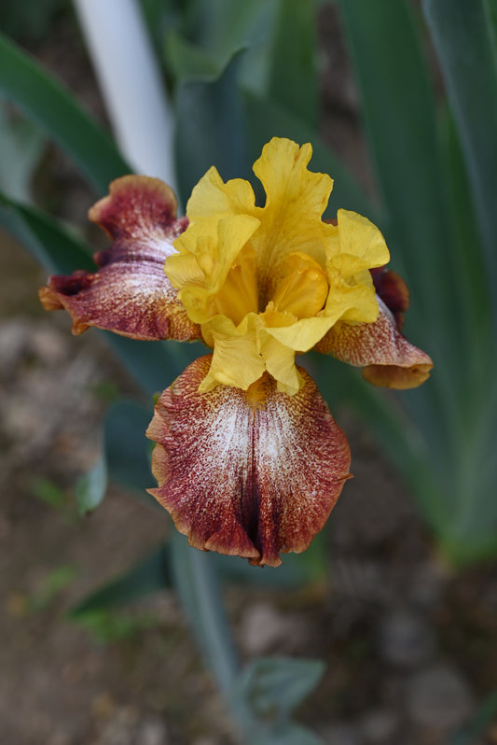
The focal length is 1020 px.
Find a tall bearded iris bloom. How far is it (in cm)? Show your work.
Position in the image: (254, 336)
Edges: (213, 168), (276, 564)
Span in the image = √((276 - 213)² + (564 - 168)²) = 401 px
Real span ≈ 11.9 cm
Depth = focal length · real span / span in the image = 1020 · 11.9 / 401 = 30.3 cm
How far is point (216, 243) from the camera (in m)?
0.297
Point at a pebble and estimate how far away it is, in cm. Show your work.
Position in the image: (439, 698)
Edges: (407, 692), (472, 705)
Span in the image = √((472 - 407)² + (705 - 692)²) = 66 px
Real span ≈ 3.7 cm
Depth = focal length · real span / span in the image = 1020 · 3.7 / 66 = 57.2 cm
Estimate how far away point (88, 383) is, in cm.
76.8
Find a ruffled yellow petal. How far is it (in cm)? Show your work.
Position in the image: (290, 206)
Edges: (269, 298), (290, 141)
Span in the image = √((290 - 269)² + (298 - 141)²) = 158 px
Real span ≈ 4.8 cm
Depth = focal length · real span / span in the image = 1020 · 4.8 / 158 = 31.0 cm
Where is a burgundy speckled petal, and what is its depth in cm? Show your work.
Position in the image: (247, 465)
Edges: (154, 416), (331, 508)
Span in the image = √((331 - 154)² + (508 - 416)²) = 199 px
Real span ≈ 5.8 cm
Depth = focal length · real span / span in the image = 1020 · 5.8 / 199 = 29.7 cm
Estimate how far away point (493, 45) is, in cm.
35.0
